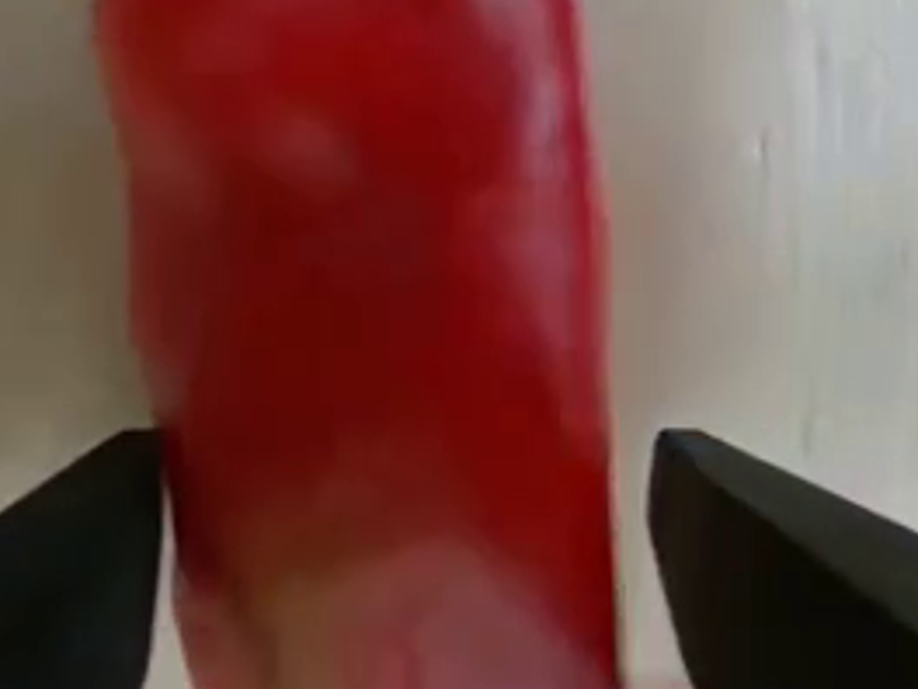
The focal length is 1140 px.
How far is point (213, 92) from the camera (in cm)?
7.7
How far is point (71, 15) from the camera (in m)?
0.104
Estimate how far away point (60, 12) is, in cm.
10.4
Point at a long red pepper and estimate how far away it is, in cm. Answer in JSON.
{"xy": [339, 33], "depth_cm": 7.5}
